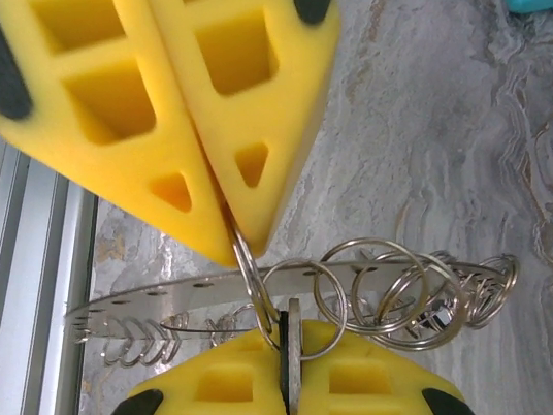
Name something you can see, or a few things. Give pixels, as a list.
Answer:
- keyring [264,301]

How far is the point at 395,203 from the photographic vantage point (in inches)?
9.13

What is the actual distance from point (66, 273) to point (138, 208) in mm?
211

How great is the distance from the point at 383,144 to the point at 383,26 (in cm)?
9.7

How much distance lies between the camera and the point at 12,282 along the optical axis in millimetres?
241

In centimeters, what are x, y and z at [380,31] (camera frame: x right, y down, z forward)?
(7.4, -12.5, 27.9)

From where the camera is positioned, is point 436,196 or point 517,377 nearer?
point 517,377

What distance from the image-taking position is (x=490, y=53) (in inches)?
10.34

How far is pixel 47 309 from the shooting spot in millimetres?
233

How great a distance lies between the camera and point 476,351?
7.86 inches

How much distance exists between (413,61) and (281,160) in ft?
0.80

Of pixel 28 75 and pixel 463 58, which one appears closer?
pixel 28 75

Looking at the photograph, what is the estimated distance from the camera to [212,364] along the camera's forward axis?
0.243 ft

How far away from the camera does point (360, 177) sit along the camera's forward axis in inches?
9.45

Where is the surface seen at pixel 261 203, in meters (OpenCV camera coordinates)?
(-0.002, -0.001, 0.061)

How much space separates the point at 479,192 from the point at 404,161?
0.149 ft

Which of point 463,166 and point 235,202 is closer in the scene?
point 235,202

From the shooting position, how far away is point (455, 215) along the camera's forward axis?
225 millimetres
